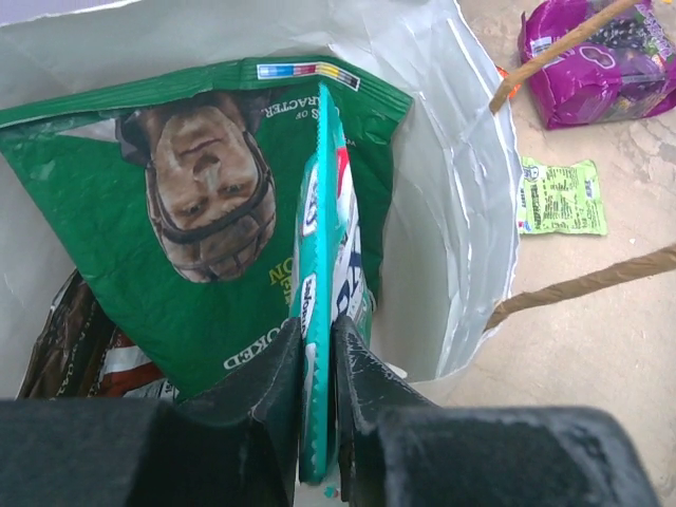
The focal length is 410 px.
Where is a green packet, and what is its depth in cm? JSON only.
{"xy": [165, 179], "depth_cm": 21.7}
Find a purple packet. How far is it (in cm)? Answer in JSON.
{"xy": [618, 76], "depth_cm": 41.4}
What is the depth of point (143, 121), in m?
0.197
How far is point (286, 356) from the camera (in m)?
0.103
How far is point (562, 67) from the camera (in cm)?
42.5
